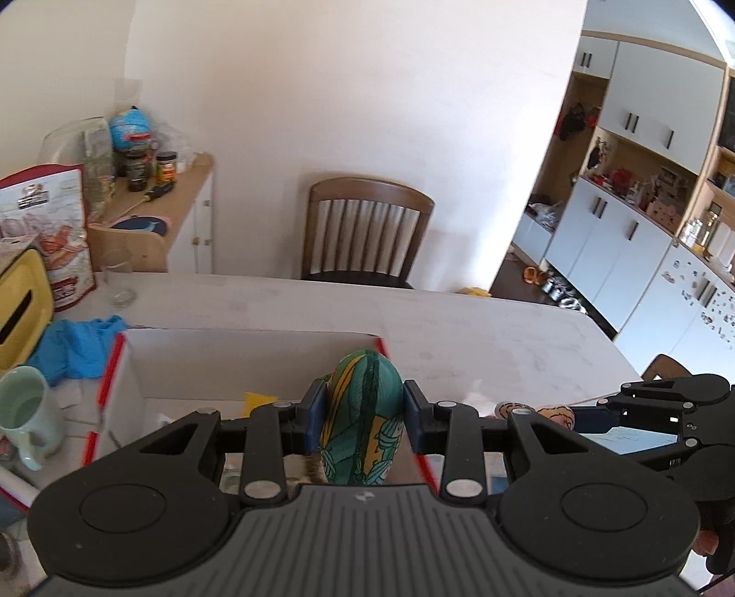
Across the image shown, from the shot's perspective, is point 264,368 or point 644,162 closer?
point 264,368

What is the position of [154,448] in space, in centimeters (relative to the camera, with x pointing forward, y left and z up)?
(7.0, 5.3, -3.6)

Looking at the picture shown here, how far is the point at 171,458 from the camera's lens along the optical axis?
63mm

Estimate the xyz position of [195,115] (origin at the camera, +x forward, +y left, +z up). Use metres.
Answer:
(0.873, 0.535, 0.602)

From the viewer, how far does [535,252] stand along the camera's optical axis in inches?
108.19

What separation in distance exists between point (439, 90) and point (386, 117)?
217mm

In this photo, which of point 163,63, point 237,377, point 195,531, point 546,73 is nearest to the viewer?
point 195,531

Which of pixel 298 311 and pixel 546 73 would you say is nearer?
pixel 298 311

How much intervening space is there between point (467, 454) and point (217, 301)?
512mm

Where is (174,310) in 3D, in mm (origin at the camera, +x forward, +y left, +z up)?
(473, 292, -6)

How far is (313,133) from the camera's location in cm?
102.0

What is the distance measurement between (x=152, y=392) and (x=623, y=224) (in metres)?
2.641

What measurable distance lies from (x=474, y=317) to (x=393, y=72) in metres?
0.847

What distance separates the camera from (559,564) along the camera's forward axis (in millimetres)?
36

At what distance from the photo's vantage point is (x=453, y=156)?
3.851 ft

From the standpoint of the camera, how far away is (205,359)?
0.333 meters

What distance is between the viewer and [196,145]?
936 mm

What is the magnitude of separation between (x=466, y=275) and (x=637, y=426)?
1.446 meters

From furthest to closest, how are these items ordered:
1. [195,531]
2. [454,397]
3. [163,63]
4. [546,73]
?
[546,73], [163,63], [454,397], [195,531]

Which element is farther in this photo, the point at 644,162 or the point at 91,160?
the point at 644,162

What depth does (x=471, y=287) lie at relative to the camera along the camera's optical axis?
63.47 inches

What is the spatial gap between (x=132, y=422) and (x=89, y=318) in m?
0.244

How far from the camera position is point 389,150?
111.4 cm
